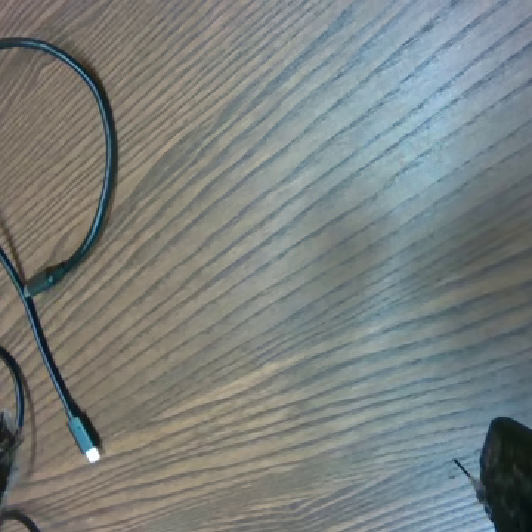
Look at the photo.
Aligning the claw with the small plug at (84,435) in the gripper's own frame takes 107 mm left and 153 mm down.
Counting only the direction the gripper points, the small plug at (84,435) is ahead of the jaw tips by 157 mm.
